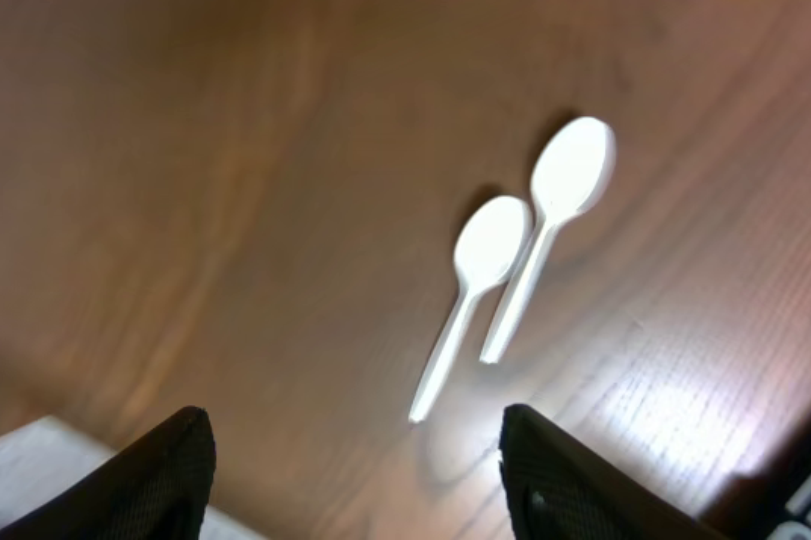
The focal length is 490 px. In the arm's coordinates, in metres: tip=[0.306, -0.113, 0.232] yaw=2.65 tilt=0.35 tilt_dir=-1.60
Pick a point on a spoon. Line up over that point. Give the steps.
Spoon: at (575, 162)
Going straight down, the gripper lands at: (408, 276)
Offset right in the image: about 0.104 m
Offset up in the image: about 0.076 m
Image right, in the arm's axes = (cos(yaw), sin(yaw)) = (cos(2.65), sin(2.65)) = (-0.882, 0.472)
Image up, in the arm's axes = (-sin(yaw), cos(yaw)) = (-0.472, -0.882)
Move = offset right * image right + offset up * image up = 0.104 * (-0.882, 0.472) + 0.076 * (-0.472, -0.882) = (-0.128, -0.018) m
Target = tip + move = (0.306, -0.113) + (-0.128, -0.018) = (0.178, -0.131) m
Distance to move = sqrt((-0.128)^2 + (-0.018)^2) = 0.129 m
Lined up already (within 0.02 m)? 0.129 >= 0.02, so no
